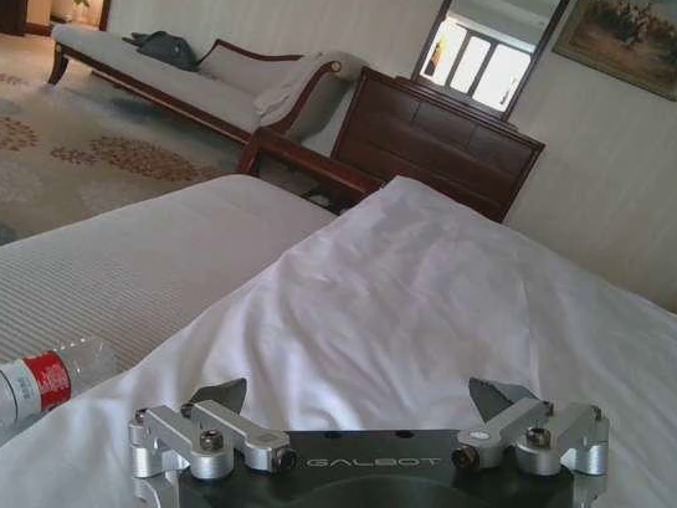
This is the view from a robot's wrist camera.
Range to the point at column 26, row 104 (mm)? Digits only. 2705
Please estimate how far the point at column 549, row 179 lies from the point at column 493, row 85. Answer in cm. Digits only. 72.9
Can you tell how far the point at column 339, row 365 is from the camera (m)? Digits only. 0.541
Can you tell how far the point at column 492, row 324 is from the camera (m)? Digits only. 0.817
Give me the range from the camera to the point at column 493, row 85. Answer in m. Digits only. 3.231
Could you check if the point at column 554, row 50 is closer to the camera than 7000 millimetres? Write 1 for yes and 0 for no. 1
